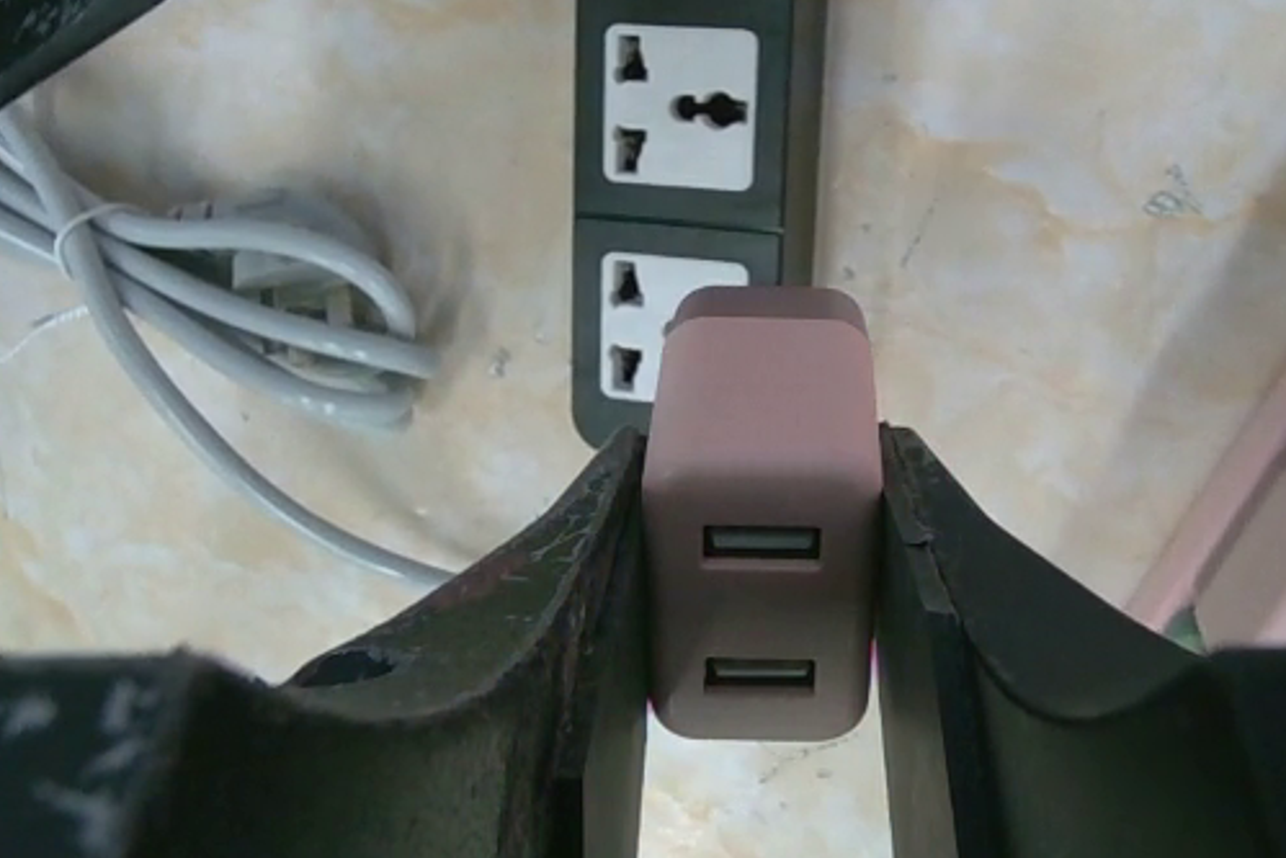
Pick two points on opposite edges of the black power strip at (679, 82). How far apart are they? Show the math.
Actual size ≈ 5.3 cm
Edges: (574, 80), (819, 85)
Size in the image = √((819 − 574)² + (85 − 80)²) = 245 px
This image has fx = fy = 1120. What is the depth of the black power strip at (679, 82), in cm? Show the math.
Distance = focal length × actual size / size in the image = 1120 × 5.3 / 245 = 24.2 cm
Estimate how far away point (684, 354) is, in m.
0.13
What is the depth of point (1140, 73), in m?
0.24
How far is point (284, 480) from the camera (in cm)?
31.7
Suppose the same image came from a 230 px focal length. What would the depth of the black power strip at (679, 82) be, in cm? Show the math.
Distance = focal length × actual size / size in the image = 230 × 5.3 / 245 = 5.0 cm
